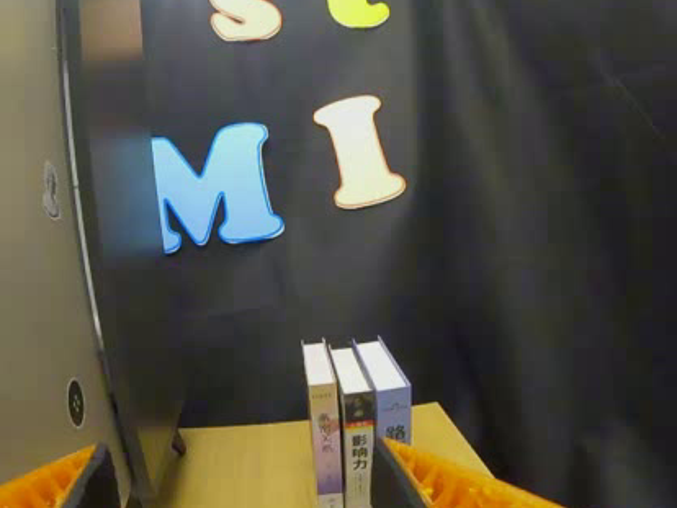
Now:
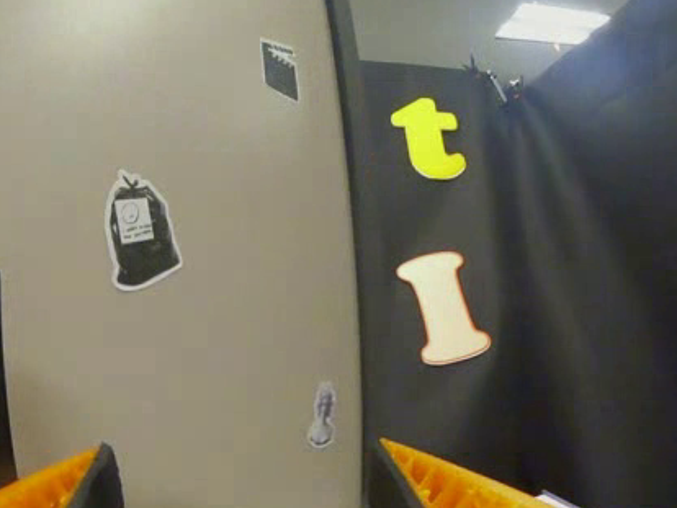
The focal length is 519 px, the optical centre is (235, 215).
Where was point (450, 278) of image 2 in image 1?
[367, 122]
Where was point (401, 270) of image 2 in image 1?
[317, 114]
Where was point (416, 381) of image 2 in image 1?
[329, 224]
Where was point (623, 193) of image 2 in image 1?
[537, 31]
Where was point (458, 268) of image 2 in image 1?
[376, 112]
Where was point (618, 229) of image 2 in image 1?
[535, 69]
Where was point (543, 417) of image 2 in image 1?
[462, 262]
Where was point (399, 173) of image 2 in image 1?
[318, 24]
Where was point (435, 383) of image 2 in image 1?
[349, 227]
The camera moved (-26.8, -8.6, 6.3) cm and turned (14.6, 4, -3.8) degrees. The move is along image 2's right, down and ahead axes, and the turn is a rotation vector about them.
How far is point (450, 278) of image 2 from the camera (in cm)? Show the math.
Same point in image 1: (367, 122)
Lens distortion: too large to triangulate
Depth by eye ~ 109.7 cm
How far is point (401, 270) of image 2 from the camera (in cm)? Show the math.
Same point in image 1: (317, 114)
Lens distortion: too large to triangulate
Depth by eye ~ 111.2 cm
